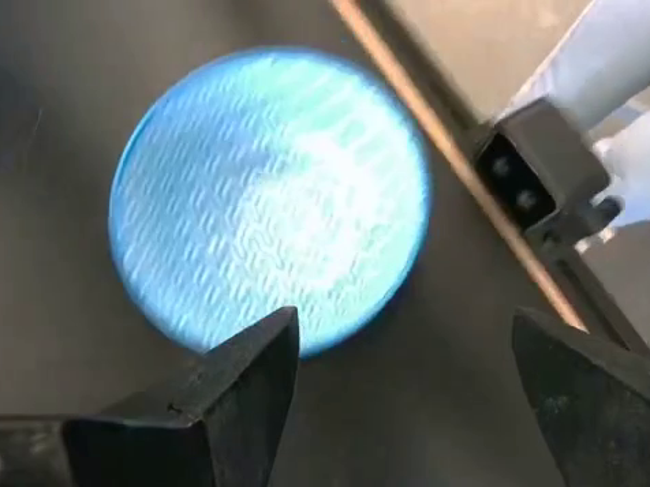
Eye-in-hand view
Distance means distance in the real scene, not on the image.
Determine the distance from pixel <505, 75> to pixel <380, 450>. 112.9 centimeters
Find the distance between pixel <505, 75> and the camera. 109.6 centimeters
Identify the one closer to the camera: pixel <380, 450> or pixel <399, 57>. pixel <380, 450>
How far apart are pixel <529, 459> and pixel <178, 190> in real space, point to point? 19.1 centimeters
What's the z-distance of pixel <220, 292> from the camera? 16.9 centimeters
